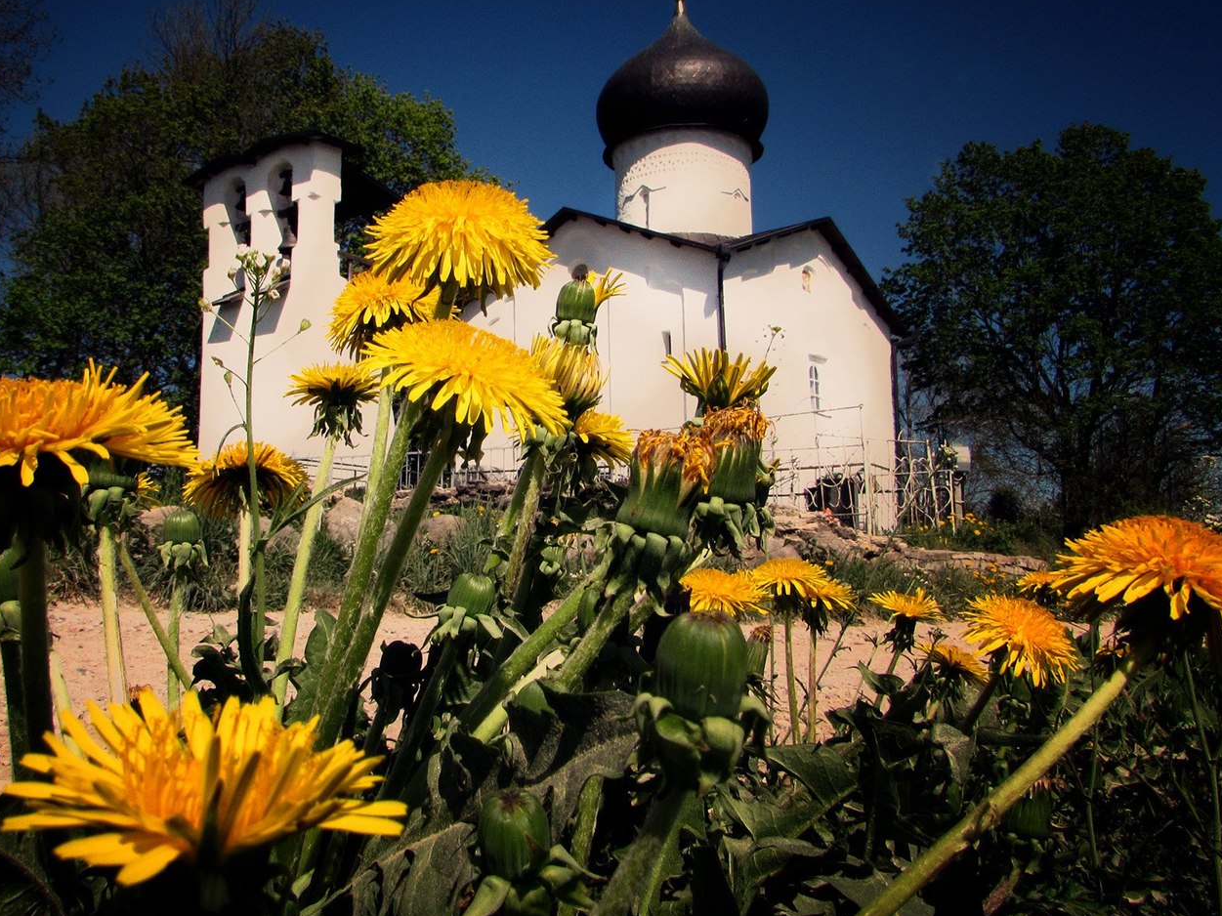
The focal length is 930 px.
How far is the green dandelion stem at (361,584) from me, looking through this camera?

21.0 cm

